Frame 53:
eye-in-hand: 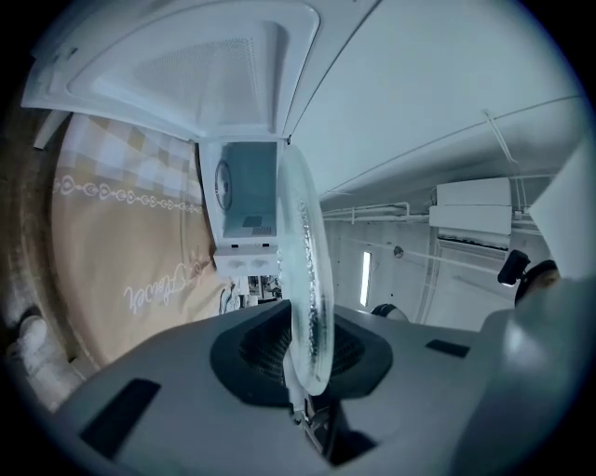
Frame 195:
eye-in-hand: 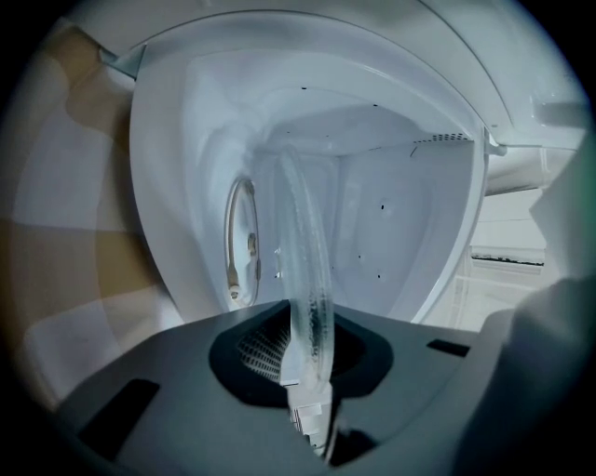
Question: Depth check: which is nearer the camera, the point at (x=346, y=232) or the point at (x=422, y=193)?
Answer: The point at (x=422, y=193).

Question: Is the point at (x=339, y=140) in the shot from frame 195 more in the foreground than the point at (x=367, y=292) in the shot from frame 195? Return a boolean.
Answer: True

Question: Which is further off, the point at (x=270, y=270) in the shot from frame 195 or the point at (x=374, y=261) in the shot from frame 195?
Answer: The point at (x=270, y=270) in the shot from frame 195.

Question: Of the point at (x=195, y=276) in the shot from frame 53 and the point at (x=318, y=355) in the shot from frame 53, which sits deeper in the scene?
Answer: The point at (x=195, y=276) in the shot from frame 53.

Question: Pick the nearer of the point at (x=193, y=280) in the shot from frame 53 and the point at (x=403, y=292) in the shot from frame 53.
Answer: The point at (x=193, y=280) in the shot from frame 53.

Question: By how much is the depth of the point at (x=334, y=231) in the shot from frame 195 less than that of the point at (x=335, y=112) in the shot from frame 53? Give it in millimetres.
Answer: 327 millimeters.

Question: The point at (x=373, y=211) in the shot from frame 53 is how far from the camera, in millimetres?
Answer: 2367 millimeters.

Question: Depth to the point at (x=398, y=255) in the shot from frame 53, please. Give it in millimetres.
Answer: 1928 millimeters.

